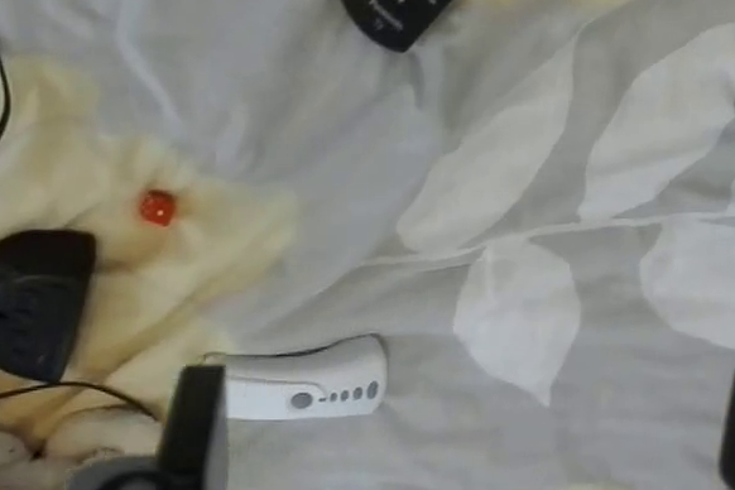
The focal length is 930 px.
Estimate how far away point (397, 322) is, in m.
0.648
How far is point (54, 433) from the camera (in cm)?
63.0
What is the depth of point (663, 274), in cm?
67.3
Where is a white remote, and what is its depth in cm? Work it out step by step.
Pixel: (328, 382)
Opposite edges: (300, 353), (309, 417)
Apparent span = √((309 - 300)² + (417 - 353)²) = 65 px
Actual span ≈ 4.7 cm
Depth = focal length × actual span / apparent span = 930 × 4.7 / 65 = 67.2 cm
